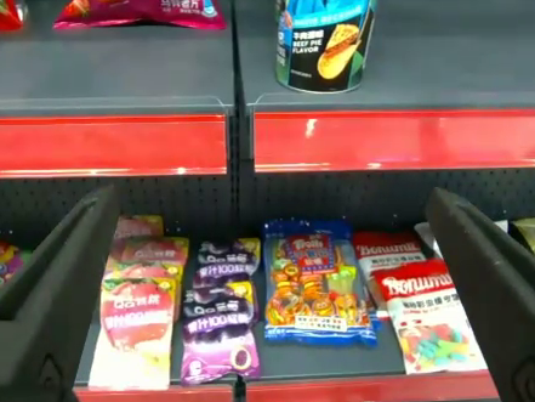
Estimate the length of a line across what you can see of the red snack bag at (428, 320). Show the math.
Actual span: about 16.3 cm
Endpoints: (409, 264), (446, 369)
Apparent span = sqrt((446 - 409)^2 + (369 - 264)^2) = 111 px
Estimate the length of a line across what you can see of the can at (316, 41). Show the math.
Actual span: about 6.1 cm
Endpoints: (278, 41), (368, 43)
Apparent span = sqrt((368 - 278)^2 + (43 - 41)^2) = 90 px
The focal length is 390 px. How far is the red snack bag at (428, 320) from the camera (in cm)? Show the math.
Depth = focal length * actual span / apparent span = 390 * 16.3 / 111 = 57.3 cm
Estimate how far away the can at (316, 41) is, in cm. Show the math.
Depth = focal length * actual span / apparent span = 390 * 6.1 / 90 = 26.4 cm
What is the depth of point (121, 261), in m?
0.67
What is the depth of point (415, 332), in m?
0.58
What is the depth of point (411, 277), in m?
0.62
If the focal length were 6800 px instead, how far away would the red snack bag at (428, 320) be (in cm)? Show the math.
Depth = focal length * actual span / apparent span = 6800 * 16.3 / 111 = 998.6 cm
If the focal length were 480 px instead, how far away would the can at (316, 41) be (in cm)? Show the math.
Depth = focal length * actual span / apparent span = 480 * 6.1 / 90 = 32.5 cm
